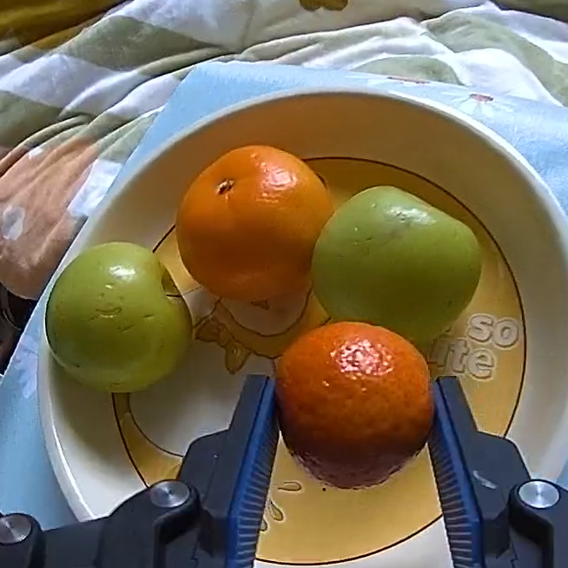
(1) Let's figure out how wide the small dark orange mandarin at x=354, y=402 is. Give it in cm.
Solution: 3.2
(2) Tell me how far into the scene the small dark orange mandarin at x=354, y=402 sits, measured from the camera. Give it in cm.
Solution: 10.1
